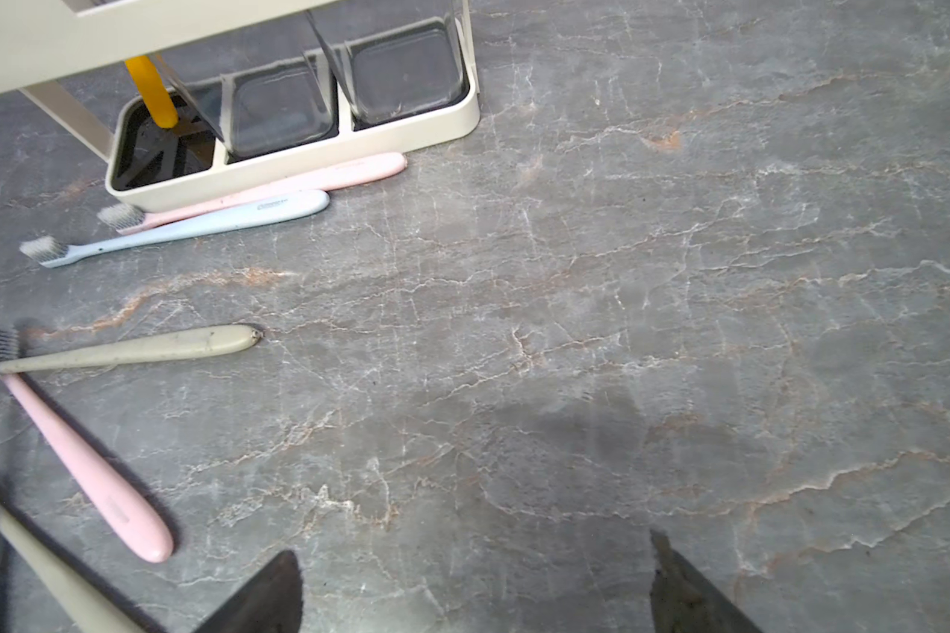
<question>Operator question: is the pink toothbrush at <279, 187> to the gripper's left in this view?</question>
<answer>yes</answer>
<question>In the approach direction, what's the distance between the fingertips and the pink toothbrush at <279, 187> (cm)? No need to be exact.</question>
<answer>19</answer>
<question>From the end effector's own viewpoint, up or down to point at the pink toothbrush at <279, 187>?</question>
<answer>up</answer>
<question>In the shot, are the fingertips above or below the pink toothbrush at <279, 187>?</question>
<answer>below</answer>
